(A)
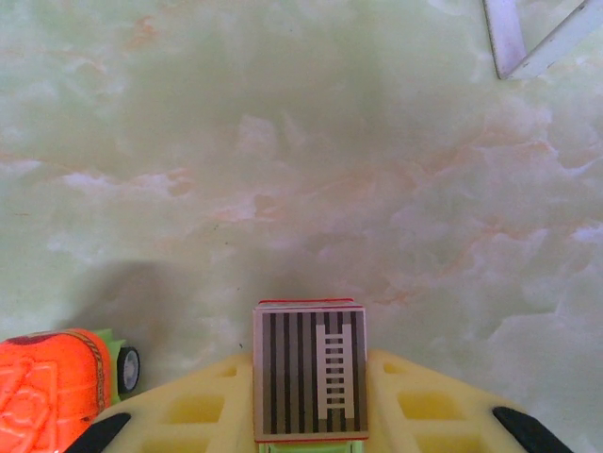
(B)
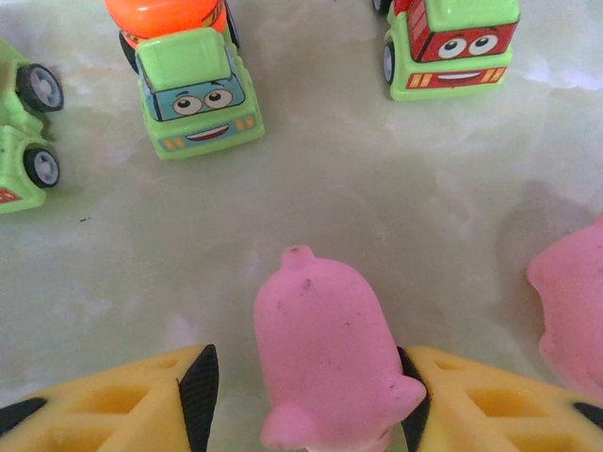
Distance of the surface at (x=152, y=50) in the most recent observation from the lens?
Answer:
The distance from the camera to the surface at (x=152, y=50) in the most recent observation is 3.1 inches.
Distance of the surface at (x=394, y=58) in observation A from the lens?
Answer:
Along the camera's viewing axis, the surface at (x=394, y=58) in observation A is 5.4 inches out.
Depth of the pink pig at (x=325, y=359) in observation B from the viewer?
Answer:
The camera sees the pink pig at (x=325, y=359) in observation B at a depth of 2.9 inches.
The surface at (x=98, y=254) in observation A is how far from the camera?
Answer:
The distance between the lens and the surface at (x=98, y=254) in observation A is 4.6 inches.
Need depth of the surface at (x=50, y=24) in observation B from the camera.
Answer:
The surface at (x=50, y=24) in observation B has a depth from the camera of 4.5 inches.
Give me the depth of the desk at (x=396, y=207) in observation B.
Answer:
The desk at (x=396, y=207) in observation B has a depth from the camera of 4.0 inches.
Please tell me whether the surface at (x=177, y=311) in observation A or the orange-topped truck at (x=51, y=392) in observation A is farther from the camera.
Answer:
Between the surface at (x=177, y=311) in observation A and the orange-topped truck at (x=51, y=392) in observation A, the object deeper in the scene is the surface at (x=177, y=311) in observation A.
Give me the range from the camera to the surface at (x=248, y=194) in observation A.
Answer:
The surface at (x=248, y=194) in observation A has a depth from the camera of 4.9 inches.
